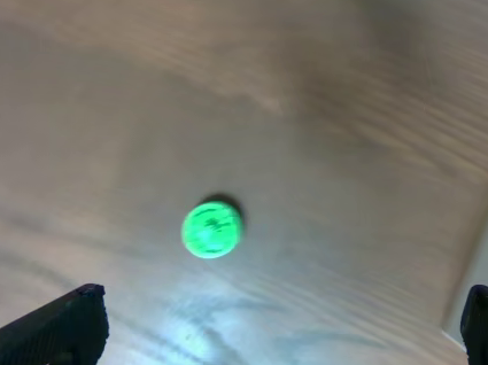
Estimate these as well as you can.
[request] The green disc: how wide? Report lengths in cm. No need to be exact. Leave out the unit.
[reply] 6
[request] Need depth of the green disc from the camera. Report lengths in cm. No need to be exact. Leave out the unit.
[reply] 35
